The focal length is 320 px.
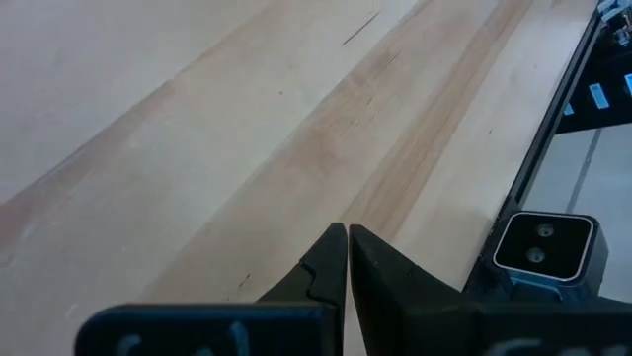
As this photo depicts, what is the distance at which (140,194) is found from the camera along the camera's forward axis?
11.3cm

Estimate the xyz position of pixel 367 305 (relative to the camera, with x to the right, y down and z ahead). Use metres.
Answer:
(0.012, 0.031, 0.079)

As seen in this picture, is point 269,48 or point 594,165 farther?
point 594,165

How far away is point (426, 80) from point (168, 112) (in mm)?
157

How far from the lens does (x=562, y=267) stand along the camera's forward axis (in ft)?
0.549

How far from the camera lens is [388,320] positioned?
6.4cm

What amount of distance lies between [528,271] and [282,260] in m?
0.138

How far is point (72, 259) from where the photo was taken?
0.101 metres

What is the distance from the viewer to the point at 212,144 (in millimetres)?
129

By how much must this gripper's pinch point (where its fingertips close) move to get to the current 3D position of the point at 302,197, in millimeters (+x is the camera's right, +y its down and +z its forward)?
(-18, -12, 41)

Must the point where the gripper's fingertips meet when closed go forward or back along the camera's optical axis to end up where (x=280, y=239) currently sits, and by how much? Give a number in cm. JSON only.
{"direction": "forward", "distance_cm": 3.4}

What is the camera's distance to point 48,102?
0.329ft

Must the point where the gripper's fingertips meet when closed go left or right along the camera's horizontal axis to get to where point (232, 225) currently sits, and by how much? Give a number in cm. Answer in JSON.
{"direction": "left", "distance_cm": 4.5}

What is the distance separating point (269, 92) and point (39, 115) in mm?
82

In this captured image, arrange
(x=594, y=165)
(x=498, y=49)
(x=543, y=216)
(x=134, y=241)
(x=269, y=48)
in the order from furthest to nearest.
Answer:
(x=594, y=165), (x=498, y=49), (x=543, y=216), (x=269, y=48), (x=134, y=241)

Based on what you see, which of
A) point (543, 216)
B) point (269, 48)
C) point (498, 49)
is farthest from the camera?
point (498, 49)

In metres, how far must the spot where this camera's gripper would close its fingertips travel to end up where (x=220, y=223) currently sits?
0.053

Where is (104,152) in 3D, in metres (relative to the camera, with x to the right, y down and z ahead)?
(-0.073, -0.010, 0.108)

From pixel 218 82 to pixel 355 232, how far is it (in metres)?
0.085

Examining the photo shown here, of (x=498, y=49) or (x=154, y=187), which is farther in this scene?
(x=498, y=49)

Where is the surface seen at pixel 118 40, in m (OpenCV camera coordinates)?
(-0.071, -0.050, 0.112)

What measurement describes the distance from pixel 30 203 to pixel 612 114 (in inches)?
24.39

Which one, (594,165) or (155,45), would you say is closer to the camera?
(155,45)

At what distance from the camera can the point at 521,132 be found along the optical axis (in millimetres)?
258

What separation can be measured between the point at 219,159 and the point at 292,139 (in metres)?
0.036

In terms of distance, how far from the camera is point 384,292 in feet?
0.214

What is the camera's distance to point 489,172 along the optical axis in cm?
23.4
